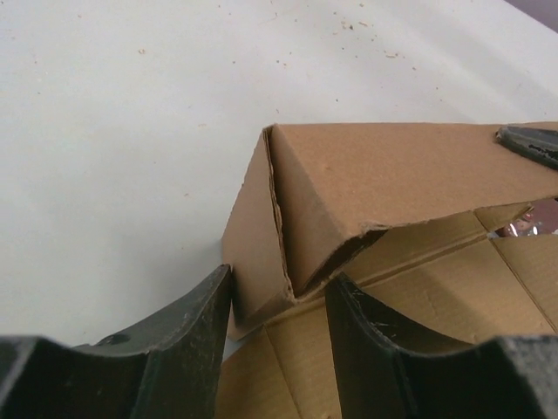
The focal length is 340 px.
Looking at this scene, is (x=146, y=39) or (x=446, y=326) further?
(x=146, y=39)

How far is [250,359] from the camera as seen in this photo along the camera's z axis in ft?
0.481

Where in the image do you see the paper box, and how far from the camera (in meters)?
[392, 175], 0.094 meters

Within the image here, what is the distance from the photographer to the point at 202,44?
25.0 centimetres

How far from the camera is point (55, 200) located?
0.166 m

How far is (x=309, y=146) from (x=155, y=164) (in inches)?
4.85

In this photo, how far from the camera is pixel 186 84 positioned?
22.6 centimetres

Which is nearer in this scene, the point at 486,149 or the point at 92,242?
the point at 486,149

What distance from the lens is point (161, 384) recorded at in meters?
0.067

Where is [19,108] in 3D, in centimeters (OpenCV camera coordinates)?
(-14.6, -6.1, 18.6)

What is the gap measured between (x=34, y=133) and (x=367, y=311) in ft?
0.633

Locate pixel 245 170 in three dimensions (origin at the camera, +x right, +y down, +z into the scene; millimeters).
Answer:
(-23, -29, 203)

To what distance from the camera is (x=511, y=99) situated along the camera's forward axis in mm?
328

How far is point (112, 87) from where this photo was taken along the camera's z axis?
209mm

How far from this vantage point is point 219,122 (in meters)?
0.217

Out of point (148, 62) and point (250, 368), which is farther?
point (148, 62)

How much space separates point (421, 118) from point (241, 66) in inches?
5.88

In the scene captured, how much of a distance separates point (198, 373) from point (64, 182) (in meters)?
0.133
